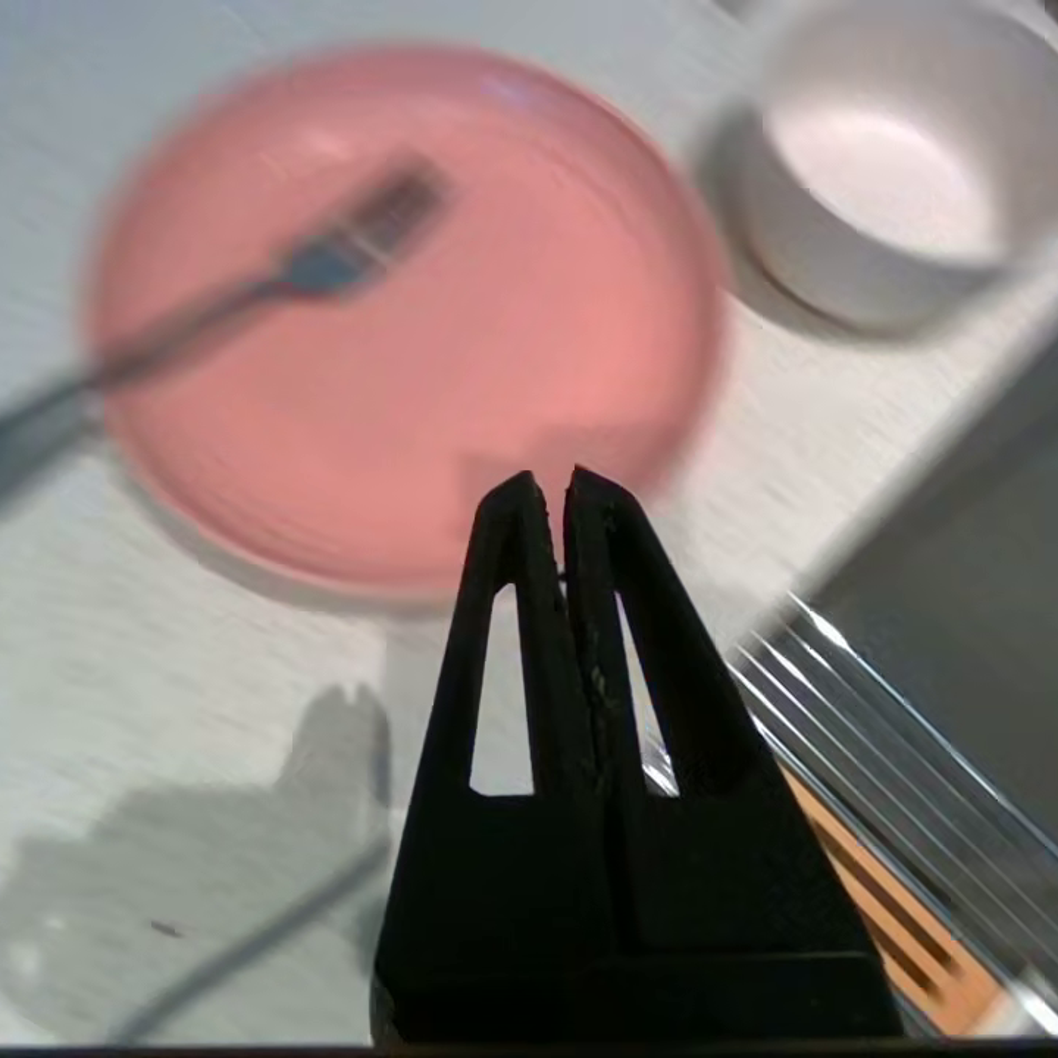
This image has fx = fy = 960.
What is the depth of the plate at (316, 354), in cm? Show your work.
Real size ≈ 19.5 cm
Edges: (126, 456), (669, 166)
Apparent size = √((669 - 126)² + (456 - 166)²) = 616 px
Depth = focal length × real size / apparent size = 960 × 19.5 / 616 = 30.4 cm
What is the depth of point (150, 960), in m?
0.254
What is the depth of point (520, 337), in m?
0.308
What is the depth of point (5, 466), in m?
0.299
